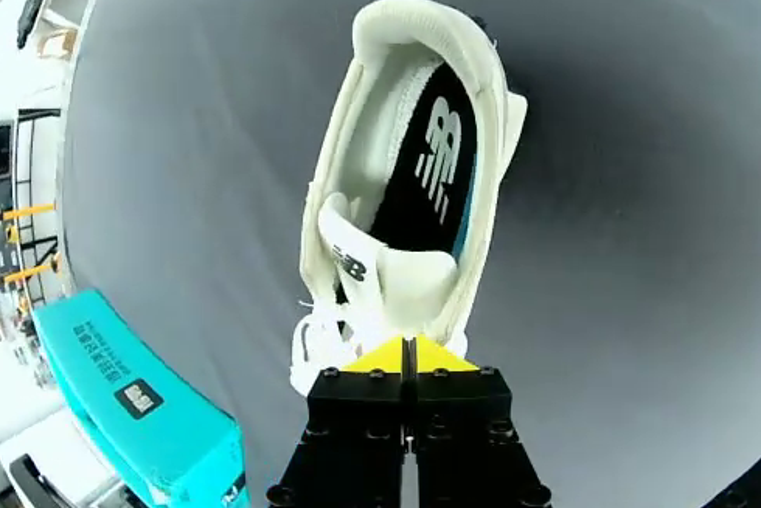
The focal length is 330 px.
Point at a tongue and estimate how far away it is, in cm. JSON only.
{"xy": [398, 288], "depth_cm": 11.5}
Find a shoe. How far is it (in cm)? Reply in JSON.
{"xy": [424, 126], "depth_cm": 16.6}
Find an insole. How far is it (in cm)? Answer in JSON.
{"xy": [421, 212], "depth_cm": 17.3}
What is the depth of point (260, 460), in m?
0.314
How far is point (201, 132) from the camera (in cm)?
25.5
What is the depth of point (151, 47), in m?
0.266
